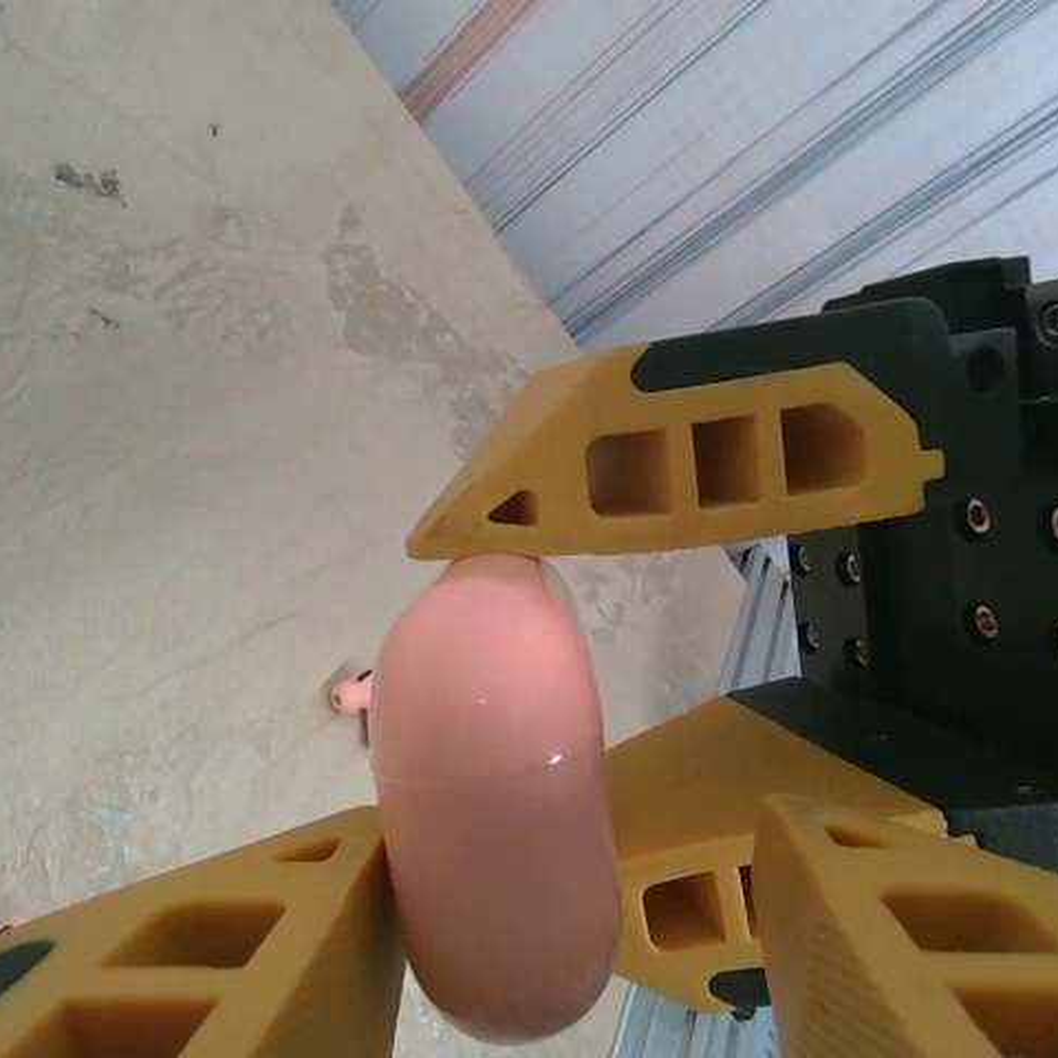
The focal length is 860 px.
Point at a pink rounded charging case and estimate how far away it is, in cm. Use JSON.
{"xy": [486, 717], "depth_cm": 7.2}
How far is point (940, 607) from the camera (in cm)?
13.7
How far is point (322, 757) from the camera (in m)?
0.330
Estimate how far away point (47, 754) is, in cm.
25.6
